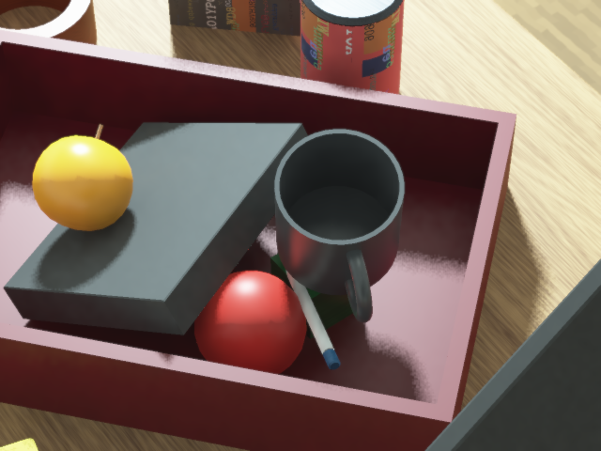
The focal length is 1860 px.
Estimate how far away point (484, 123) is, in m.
1.276
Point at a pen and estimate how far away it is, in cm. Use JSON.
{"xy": [315, 323], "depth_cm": 118.2}
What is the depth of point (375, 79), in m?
1.336
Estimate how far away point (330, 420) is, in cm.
114.4
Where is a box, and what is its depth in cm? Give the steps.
Position in the image: (161, 230)
Opposite edges: (81, 324), (253, 123)
Span in pixels = √((253 - 81)² + (324 - 123)²) = 265 px
Physical span ≈ 18.3 cm
Distance = focal length × physical span / span in pixels = 1860 × 18.3 / 265 = 128.4 cm
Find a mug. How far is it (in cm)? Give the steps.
Position in the image: (339, 206)
Opposite edges: (328, 293), (345, 130)
Span in pixels = √((345 - 328)² + (293 - 130)²) = 164 px
Physical span ≈ 10.8 cm
Distance = focal length × physical span / span in pixels = 1860 × 10.8 / 164 = 122.5 cm
